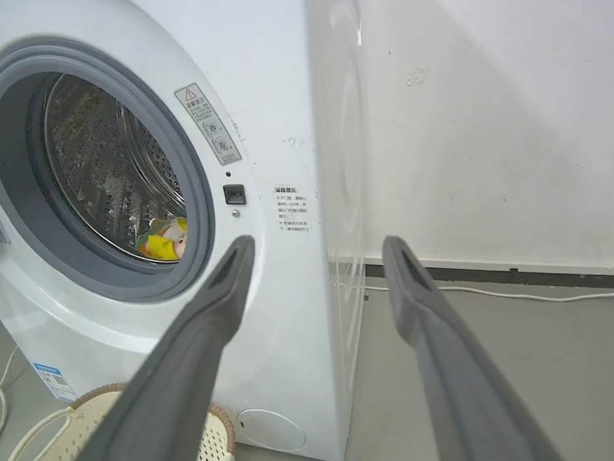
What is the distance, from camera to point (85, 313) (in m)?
0.529

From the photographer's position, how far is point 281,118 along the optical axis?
11.45 inches

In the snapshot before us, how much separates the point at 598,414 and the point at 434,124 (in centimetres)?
66.5

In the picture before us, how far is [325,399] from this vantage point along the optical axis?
0.440m

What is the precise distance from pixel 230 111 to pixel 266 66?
0.051 m

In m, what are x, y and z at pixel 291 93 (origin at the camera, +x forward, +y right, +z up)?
(0.280, -0.013, 0.116)

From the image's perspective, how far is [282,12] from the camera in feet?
0.840

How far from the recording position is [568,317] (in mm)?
748

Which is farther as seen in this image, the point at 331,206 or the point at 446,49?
the point at 446,49

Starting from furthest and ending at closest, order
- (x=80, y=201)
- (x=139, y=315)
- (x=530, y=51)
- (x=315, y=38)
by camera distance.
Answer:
(x=530, y=51)
(x=80, y=201)
(x=139, y=315)
(x=315, y=38)

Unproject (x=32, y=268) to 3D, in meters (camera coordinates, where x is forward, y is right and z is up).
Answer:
(0.520, -0.448, -0.061)

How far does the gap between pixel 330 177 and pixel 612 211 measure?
803 mm

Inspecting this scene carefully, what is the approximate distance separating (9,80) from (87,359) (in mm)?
446

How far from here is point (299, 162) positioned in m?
0.303

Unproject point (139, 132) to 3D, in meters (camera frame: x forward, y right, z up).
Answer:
(0.593, -0.299, 0.175)

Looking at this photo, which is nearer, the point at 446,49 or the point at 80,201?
the point at 80,201

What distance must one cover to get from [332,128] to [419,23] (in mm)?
492

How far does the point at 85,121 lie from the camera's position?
53.3 cm

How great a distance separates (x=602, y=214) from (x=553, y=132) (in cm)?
24.7

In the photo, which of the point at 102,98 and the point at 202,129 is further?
the point at 102,98

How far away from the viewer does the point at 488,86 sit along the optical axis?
2.248 ft

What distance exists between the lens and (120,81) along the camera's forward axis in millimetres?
341

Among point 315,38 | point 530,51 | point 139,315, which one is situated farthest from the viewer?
point 530,51
